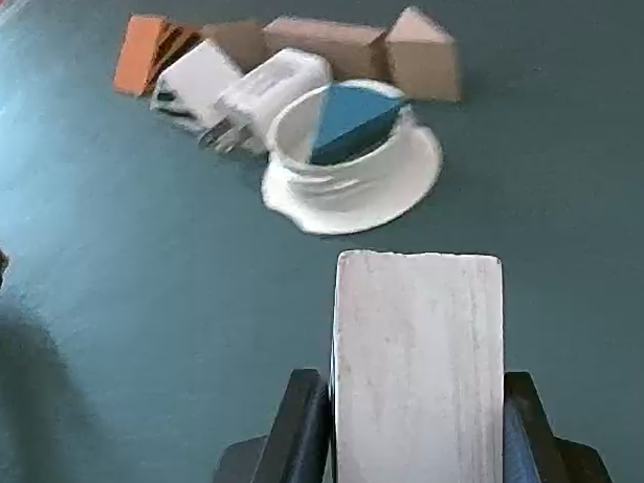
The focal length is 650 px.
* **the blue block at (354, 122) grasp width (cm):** 2.2
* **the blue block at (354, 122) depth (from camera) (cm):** 20.0
